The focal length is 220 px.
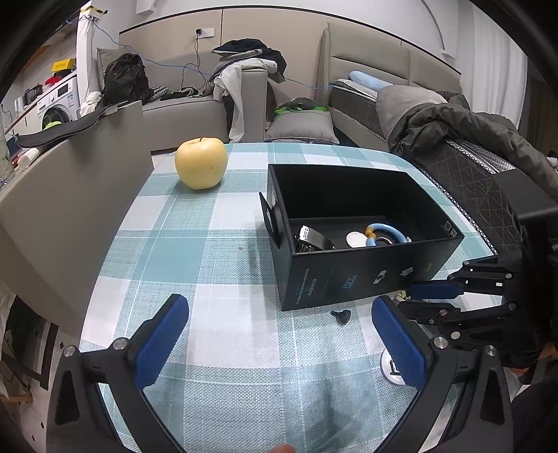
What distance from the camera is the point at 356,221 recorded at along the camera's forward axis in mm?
258

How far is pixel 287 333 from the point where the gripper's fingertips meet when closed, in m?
0.049

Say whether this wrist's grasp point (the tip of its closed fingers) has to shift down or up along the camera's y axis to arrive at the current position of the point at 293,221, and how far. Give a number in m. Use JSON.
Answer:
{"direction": "up", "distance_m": 0.054}

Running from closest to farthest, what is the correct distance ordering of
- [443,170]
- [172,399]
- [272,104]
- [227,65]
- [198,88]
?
[172,399]
[443,170]
[227,65]
[198,88]
[272,104]

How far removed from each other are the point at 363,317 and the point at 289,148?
36.6 centimetres

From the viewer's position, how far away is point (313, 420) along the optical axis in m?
0.107

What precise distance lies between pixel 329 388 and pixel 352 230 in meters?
0.177

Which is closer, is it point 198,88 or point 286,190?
point 286,190

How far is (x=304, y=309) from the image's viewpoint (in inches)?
6.85

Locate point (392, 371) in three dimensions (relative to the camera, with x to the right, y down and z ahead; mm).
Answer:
(91, 107, 129)

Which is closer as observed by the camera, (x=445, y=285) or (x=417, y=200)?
(x=445, y=285)

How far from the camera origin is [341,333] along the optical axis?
0.159 m

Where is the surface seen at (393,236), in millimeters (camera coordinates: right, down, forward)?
(143, -1, 240)

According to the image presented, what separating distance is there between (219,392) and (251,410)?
26mm

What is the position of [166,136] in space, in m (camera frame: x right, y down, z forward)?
(-0.707, -0.638, 1.113)

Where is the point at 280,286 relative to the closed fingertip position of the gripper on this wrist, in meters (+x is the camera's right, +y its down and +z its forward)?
(0.002, 0.004, 0.036)

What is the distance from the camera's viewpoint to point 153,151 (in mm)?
1191

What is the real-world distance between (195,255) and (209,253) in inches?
0.59

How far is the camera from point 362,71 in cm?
132.4

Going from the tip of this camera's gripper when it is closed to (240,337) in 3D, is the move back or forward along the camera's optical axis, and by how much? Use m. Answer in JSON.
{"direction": "forward", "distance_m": 0.022}

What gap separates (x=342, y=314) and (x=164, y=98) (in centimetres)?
156.6

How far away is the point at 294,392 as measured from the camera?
0.123m

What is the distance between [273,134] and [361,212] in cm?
124.1

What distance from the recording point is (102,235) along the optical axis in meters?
0.243

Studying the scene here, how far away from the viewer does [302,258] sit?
12.3 centimetres

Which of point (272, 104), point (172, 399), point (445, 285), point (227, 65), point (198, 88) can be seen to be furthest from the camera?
point (272, 104)

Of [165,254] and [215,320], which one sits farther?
[165,254]
